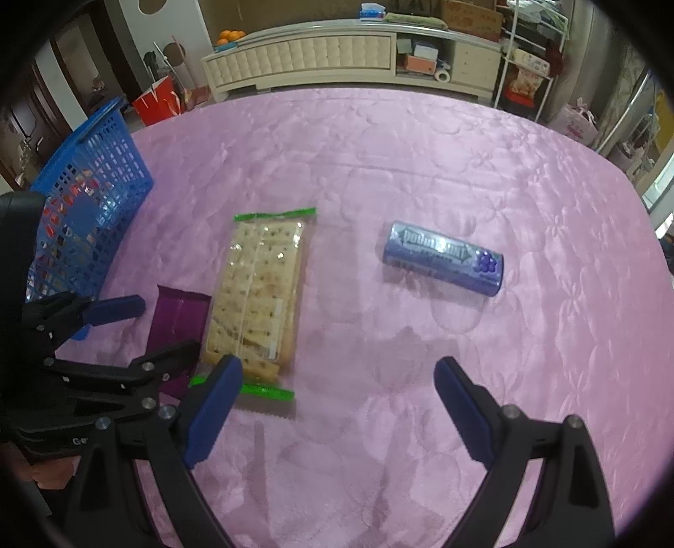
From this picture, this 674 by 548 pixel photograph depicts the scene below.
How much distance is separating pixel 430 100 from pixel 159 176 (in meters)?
0.362

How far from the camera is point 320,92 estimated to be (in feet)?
0.936

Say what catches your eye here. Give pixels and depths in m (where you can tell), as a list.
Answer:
- blue-purple gum canister [442, 257]: 0.142 m
- cream cabinet [320, 55]
- cracker pack [257, 295]: 0.150 m

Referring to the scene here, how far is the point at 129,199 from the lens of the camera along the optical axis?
203mm

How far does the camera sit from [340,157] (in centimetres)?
21.4

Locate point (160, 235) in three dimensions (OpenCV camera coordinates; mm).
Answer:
(-167, -47, 196)

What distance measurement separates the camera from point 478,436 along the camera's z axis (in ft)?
0.214

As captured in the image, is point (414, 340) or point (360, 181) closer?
point (414, 340)

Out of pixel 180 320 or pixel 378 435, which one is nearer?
pixel 378 435

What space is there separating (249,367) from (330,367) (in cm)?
4.5

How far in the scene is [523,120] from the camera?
9.58 inches

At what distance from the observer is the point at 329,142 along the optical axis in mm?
226

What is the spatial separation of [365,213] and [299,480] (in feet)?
0.594

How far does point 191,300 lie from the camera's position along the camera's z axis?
161 millimetres

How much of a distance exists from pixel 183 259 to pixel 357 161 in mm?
171

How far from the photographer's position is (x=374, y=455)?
0.116 m

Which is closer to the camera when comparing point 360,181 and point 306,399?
point 306,399

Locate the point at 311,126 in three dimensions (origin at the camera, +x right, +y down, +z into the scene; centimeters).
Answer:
(-2.9, -17.6, 24.3)
